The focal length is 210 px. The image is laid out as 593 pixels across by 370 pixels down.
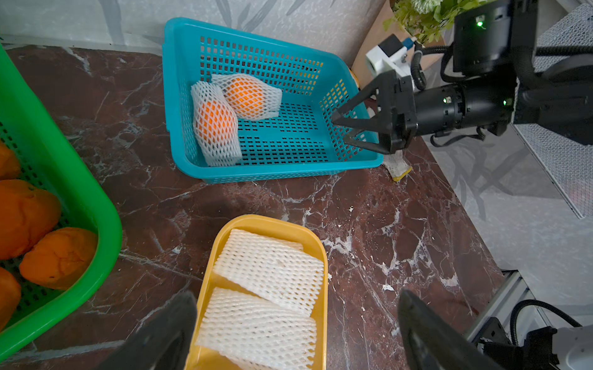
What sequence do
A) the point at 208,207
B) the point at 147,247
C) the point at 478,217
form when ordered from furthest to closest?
the point at 478,217
the point at 208,207
the point at 147,247

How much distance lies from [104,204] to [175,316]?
0.630 ft

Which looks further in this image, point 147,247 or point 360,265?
point 360,265

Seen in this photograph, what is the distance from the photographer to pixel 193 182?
0.345 m

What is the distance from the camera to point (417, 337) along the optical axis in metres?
0.080

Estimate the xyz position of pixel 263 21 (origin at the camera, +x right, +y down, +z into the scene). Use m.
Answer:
(-0.076, -0.350, 0.479)

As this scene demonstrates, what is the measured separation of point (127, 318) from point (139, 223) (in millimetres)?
110

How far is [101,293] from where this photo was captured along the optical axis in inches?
9.95

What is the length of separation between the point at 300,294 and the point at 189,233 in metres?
0.180

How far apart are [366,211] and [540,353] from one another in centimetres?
34.2

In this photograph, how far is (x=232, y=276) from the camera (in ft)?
0.881

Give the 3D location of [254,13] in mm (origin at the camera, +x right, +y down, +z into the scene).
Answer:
(-91, -352, 458)

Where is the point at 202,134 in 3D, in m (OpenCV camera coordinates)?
(-0.146, -0.074, 0.327)

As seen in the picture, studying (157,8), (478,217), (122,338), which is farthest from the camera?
(478,217)

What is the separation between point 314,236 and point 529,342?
430 millimetres

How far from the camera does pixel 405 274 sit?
44.9cm

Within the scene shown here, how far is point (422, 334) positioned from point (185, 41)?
0.439m

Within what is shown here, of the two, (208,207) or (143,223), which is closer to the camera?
(143,223)

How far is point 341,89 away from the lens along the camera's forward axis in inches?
18.67

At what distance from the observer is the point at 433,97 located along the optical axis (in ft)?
0.874

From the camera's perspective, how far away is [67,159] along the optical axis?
20.8 centimetres

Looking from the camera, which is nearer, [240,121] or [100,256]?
[100,256]

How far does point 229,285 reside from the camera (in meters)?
0.279
